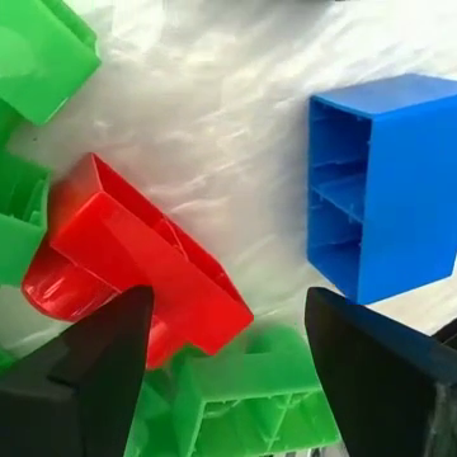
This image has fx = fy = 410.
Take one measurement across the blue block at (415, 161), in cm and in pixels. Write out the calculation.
Real span ≈ 6.4 cm
Endpoints: (414, 288), (416, 76)
Span in the image = sqrt((416 - 414)^2 + (288 - 76)^2) = 212 px
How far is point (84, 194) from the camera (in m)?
0.097
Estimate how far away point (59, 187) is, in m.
0.114
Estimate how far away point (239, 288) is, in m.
0.152
